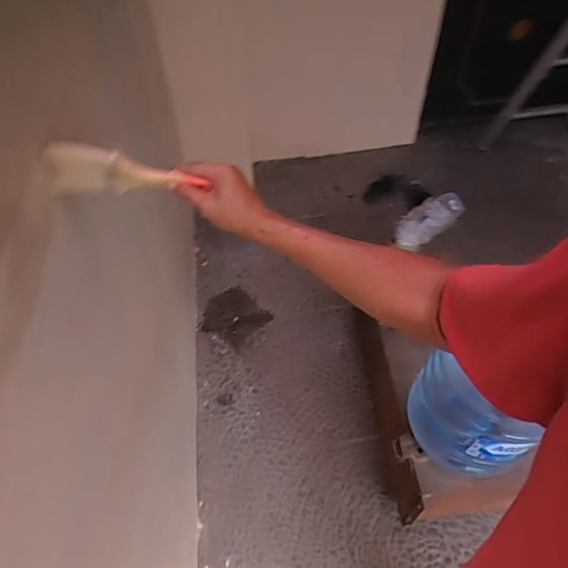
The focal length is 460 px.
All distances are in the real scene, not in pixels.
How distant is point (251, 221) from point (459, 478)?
2.611ft

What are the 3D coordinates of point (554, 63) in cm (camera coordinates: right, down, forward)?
(101.9, -82.8, 172.8)

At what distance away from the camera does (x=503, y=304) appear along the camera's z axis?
1.043ft

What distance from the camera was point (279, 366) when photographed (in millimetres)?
1572

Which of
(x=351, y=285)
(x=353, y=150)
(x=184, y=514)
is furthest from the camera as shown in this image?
(x=353, y=150)

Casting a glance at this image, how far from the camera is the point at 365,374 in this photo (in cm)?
153.2

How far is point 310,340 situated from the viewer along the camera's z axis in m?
1.630

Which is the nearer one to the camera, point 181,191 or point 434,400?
point 181,191

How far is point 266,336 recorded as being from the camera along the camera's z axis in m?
1.642

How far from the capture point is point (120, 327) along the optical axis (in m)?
1.493

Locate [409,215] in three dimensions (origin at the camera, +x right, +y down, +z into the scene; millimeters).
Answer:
(328, -180, 1202)

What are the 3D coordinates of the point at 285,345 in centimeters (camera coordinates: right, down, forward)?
(0.4, 21.8, 162.1)

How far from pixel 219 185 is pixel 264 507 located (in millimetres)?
1066

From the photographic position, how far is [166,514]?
4.246 feet

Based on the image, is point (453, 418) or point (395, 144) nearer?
point (453, 418)

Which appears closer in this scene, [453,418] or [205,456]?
[453,418]

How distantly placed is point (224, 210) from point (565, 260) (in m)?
0.380

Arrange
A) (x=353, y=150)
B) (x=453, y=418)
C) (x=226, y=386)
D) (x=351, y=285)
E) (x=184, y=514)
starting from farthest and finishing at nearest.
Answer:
(x=353, y=150) > (x=226, y=386) > (x=184, y=514) > (x=453, y=418) > (x=351, y=285)

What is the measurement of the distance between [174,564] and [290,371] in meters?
0.645

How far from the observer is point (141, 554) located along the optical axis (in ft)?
3.969

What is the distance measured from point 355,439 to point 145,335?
76.5 cm

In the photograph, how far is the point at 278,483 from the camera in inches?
53.20

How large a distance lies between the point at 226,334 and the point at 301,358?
0.920 feet
